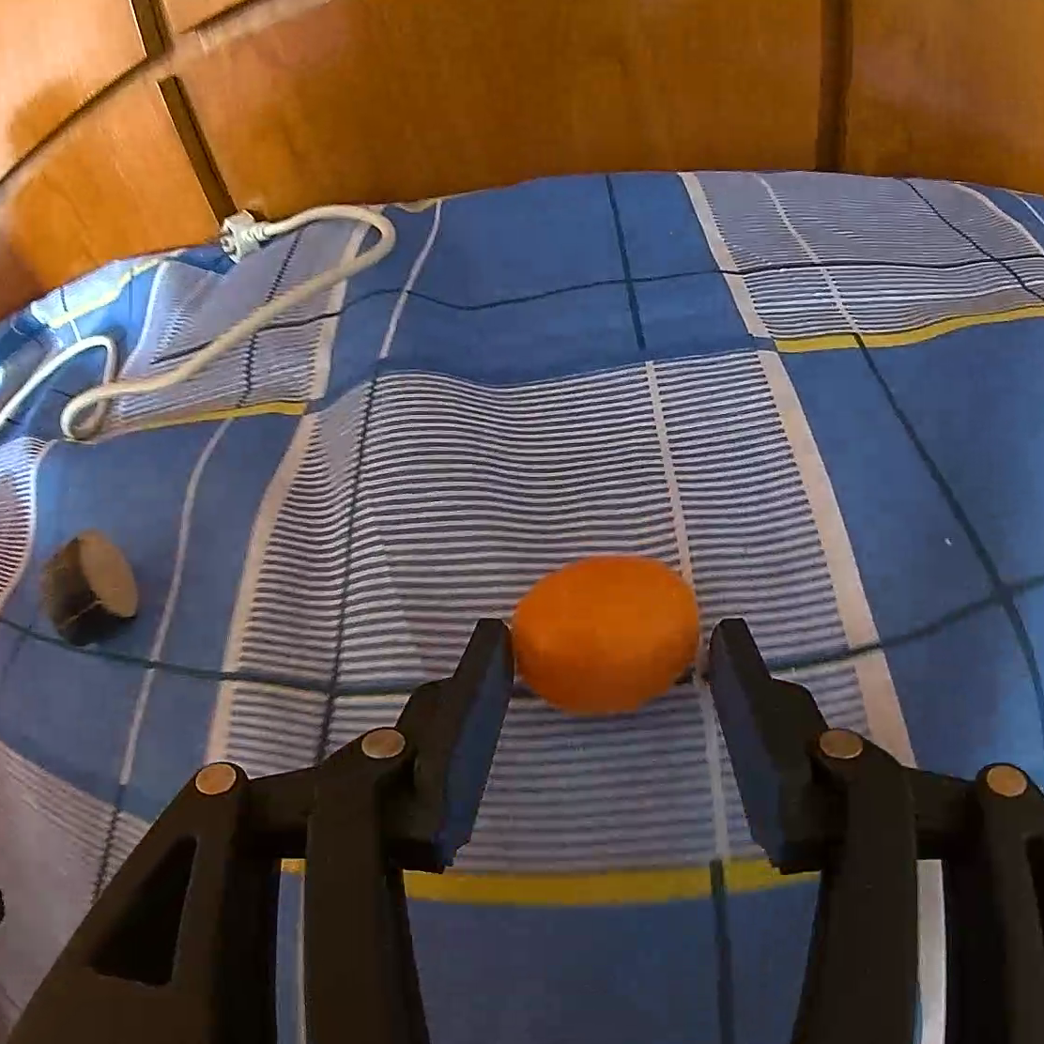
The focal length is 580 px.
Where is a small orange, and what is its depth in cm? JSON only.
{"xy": [604, 630], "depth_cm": 10.8}
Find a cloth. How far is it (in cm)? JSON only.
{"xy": [1005, 486], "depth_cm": 13.8}
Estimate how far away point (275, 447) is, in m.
0.182
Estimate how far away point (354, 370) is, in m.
0.199
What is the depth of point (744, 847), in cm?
9.8
